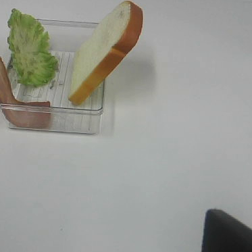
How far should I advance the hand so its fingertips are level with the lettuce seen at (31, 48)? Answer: approximately 42.3 centimetres
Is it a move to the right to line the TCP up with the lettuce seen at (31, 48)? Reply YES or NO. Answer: NO
